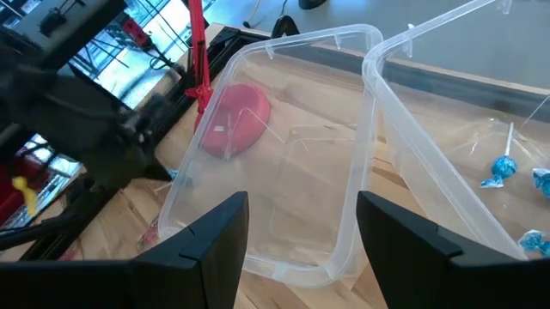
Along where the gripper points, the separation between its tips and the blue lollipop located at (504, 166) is 17.2 centimeters.
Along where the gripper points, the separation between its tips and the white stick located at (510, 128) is 21.2 centimeters.
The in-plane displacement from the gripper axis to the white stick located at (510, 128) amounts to 25.2 centimeters to the right and 2.7 centimeters down.
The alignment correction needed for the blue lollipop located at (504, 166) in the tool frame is 22.4 centimeters to the right and 5.8 centimeters down.
